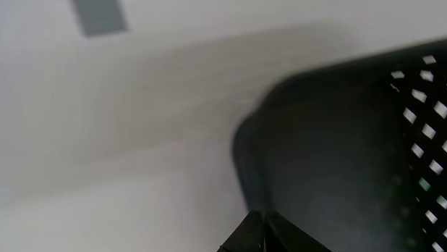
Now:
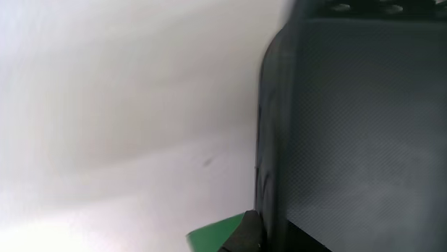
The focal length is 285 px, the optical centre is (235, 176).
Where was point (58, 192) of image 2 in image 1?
[173, 200]
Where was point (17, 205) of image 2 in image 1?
[143, 209]
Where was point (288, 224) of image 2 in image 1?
on the gripper
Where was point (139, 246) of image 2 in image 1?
hidden
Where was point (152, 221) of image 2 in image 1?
hidden
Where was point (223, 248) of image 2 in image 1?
on the gripper
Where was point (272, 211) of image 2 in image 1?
on the gripper
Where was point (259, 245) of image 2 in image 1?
on the gripper
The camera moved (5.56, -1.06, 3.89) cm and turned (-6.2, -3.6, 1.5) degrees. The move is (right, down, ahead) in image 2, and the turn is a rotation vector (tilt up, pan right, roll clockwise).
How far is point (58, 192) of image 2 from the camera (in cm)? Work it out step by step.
Same point in image 1: (173, 200)
Lens distortion: small
With the camera's turn undone = (173, 200) rotated by (6.2, 3.6, -1.5) degrees = (192, 170)
Parallax in x = 192 - 58 = 134 px
Pixels from centre = 192 - 235 = -43 px
Depth = (focal length × move right - pixels from centre × move ahead) / parallax = (285 × 5.56 - (-43) × 3.89) / 134 = (1584.6 - (-167.27)) / 134 = 1751.87 / 134 = 13.1 cm
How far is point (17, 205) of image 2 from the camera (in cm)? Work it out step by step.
Same point in image 1: (143, 209)
Lens distortion: small
With the camera's turn undone = (143, 209) rotated by (6.2, 3.6, -1.5) degrees = (163, 180)
Parallax in x = 163 - 17 = 146 px
Pixels from centre = 163 - 235 = -72 px
Depth = (focal length × move right - pixels from centre × move ahead) / parallax = (285 × 5.56 - (-72) × 3.89) / 146 = (1584.6 - (-280.08)) / 146 = 1864.68 / 146 = 12.8 cm
